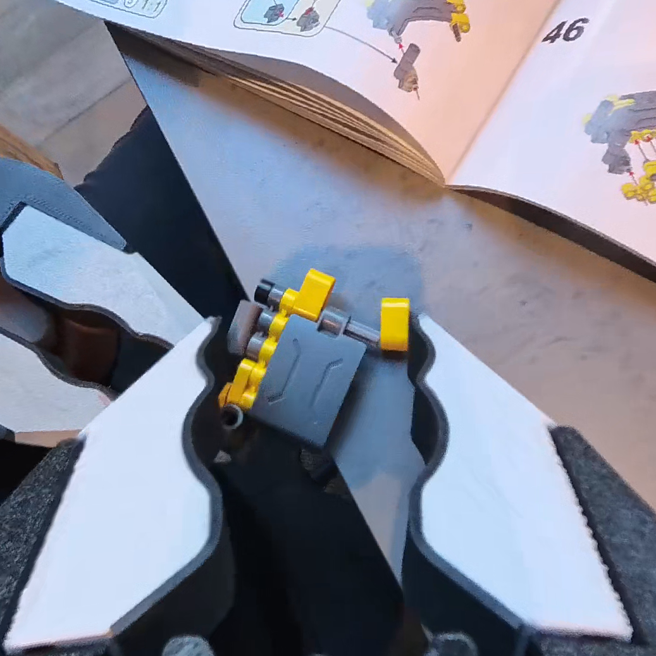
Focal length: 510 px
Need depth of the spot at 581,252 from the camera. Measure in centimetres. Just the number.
15.0
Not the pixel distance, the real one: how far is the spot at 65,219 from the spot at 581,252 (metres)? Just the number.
0.162
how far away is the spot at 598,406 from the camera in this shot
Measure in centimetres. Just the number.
14.1
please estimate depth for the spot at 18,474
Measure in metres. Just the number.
0.185
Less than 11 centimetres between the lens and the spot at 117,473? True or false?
true
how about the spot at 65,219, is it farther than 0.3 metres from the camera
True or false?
false
